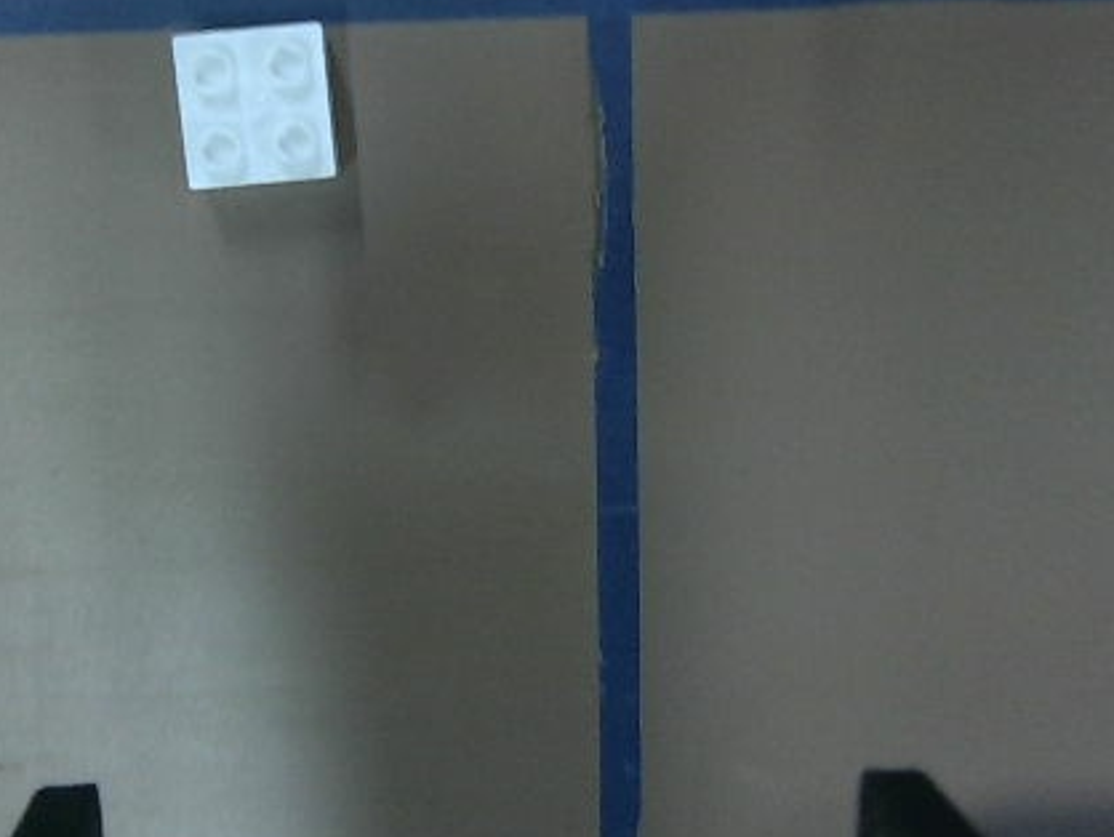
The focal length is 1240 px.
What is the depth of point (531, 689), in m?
0.299
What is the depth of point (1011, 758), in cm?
30.0
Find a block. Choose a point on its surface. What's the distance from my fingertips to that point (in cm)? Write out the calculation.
Where the fingertips would meet: at (470, 805), depth ≈ 16.0 cm
Block: at (251, 83), depth ≈ 26.0 cm
Ahead = object depth − fingertip depth = 26.0 − 16.0 = 10.0 cm
Right of the fingertips ≈ -3.8 cm
Down from the fingertips ≈ -11.6 cm
Total distance = √(ahead² + right² + down²) = √(10.0² + (-3.8)² + (-11.6)²) = 15.8 cm
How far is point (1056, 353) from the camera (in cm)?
28.5
